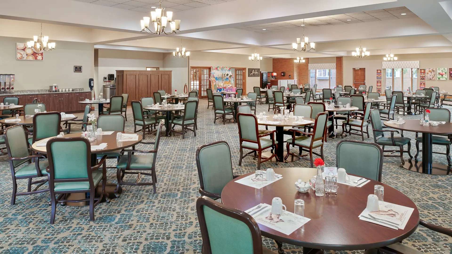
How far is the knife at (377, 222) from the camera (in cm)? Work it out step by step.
Edges: (359, 215), (399, 226)
Actual size parallel to the image plane ≈ 22.8 cm
Size in the image = √((399 − 359)² + (226 − 215)²) = 41 px
Focal length ≈ 320 px
Depth = focal length × actual size / size in the image = 320 × 22.8 / 41 = 178.0 cm
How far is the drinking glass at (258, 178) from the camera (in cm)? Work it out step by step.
Edges: (259, 169), (259, 184)
Actual size parallel to the image plane ≈ 11.6 cm
Size in the image = 184 − 169 = 15 px
Depth = focal length × actual size / size in the image = 320 × 11.6 / 15 = 247.5 cm
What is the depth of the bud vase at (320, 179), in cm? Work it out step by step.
Edges: (318, 165), (319, 196)
Actual size parallel to the image plane ≈ 21.7 cm
Size in the image = √((319 − 318)² + (196 − 165)²) = 31 px
Depth = focal length × actual size / size in the image = 320 × 21.7 / 31 = 224.0 cm
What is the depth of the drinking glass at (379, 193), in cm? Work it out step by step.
Edges: (379, 184), (378, 200)
Actual size parallel to the image plane ≈ 10.4 cm
Size in the image = √((379 − 378)² + (200 − 184)²) = 16 px
Depth = focal length × actual size / size in the image = 320 × 10.4 / 16 = 208.0 cm
